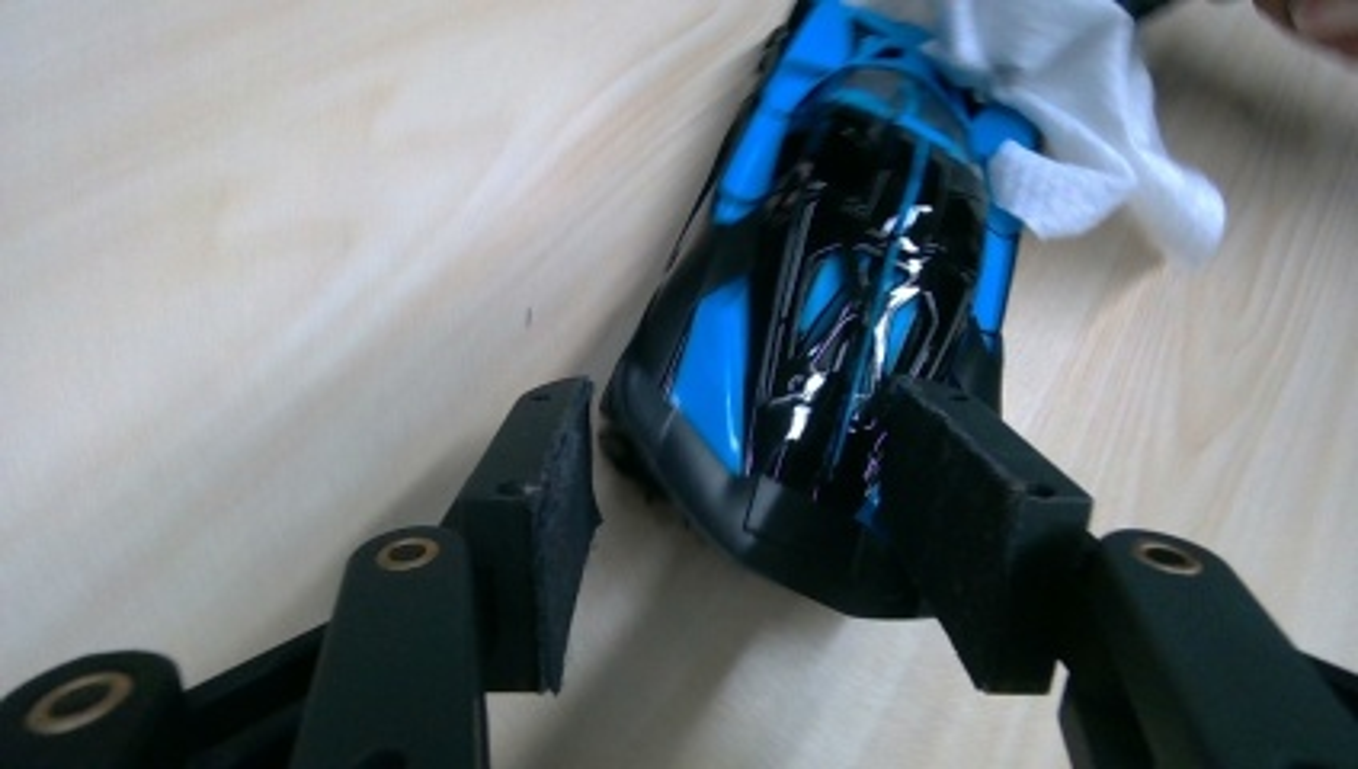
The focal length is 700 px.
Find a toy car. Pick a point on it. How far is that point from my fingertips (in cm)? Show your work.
Where the fingertips would meet: at (738, 430), depth ~ 11.4 cm
Toy car: at (831, 293), depth ~ 9.8 cm
Ahead = object depth - fingertip depth = 9.8 - 11.4 = -1.6 cm
Right of the fingertips ~ 1.2 cm
Down from the fingertips ~ -2.0 cm
Straight-line distance = sqrt(ahead**2 + right**2 + down**2) = sqrt((-1.6)**2 + 1.2**2 + (-2.0)**2) = 2.8 cm
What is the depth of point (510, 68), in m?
0.155
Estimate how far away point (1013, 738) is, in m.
0.127
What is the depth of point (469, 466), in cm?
11.9
